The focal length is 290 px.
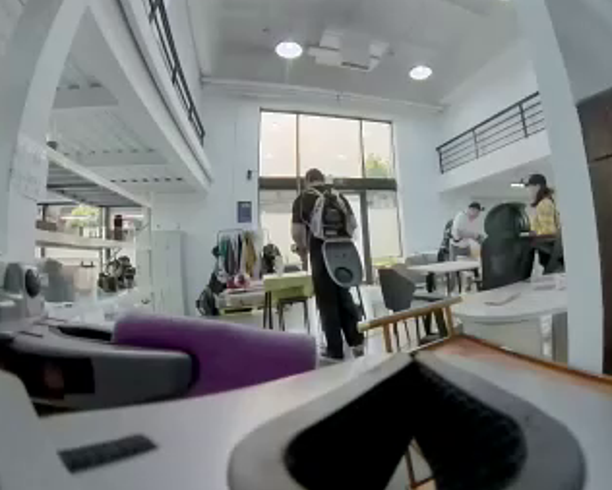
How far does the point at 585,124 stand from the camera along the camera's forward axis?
365mm

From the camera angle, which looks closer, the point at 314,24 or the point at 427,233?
the point at 314,24

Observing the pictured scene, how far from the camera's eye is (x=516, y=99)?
3850 mm

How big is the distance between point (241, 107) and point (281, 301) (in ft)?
14.574

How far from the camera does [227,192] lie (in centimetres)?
586.9

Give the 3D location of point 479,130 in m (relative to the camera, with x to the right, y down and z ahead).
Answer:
(3.322, -2.301, 4.862)

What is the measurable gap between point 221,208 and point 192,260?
108.2 cm

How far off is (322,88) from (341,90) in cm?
43.5

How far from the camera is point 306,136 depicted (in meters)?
6.198

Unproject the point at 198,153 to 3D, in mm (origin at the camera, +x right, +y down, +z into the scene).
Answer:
(-1681, -1326, 4569)

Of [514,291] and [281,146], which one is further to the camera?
[281,146]

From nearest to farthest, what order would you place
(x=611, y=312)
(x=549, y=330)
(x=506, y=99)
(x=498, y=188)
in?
(x=611, y=312) < (x=549, y=330) < (x=506, y=99) < (x=498, y=188)

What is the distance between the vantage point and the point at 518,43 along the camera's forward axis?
3545mm

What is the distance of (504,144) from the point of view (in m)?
4.276

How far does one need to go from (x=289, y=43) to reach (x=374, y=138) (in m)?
2.770

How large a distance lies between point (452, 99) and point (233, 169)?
501.6cm

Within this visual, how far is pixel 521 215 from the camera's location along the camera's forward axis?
1.010 m

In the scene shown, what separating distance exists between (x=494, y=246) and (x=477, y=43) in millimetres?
5438

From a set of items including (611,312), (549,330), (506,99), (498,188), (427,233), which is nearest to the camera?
(611,312)

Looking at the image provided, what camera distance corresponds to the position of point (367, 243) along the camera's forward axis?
20.344 ft

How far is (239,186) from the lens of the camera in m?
5.903

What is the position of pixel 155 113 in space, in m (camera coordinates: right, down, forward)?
(-1.520, -1.201, 2.790)

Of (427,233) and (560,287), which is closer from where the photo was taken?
(560,287)
